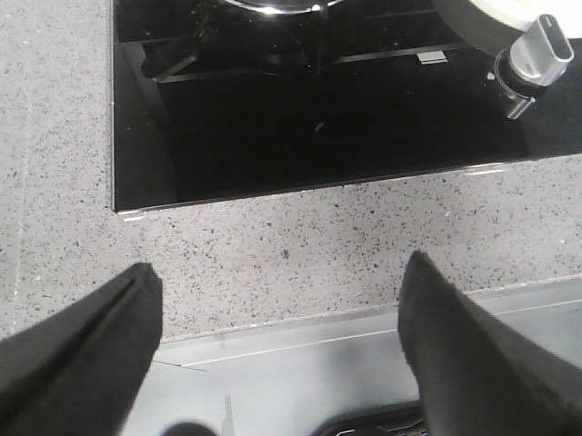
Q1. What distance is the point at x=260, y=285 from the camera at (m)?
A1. 0.285 m

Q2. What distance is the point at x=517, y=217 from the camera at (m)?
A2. 0.305 m

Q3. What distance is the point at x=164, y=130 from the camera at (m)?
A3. 0.324 m

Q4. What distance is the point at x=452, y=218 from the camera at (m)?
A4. 0.305 m

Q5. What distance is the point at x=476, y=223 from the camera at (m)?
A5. 0.303 m

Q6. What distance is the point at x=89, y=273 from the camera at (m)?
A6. 0.285 m

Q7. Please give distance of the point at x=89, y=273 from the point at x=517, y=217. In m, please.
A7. 0.285 m

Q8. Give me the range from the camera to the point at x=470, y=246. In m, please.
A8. 0.298 m

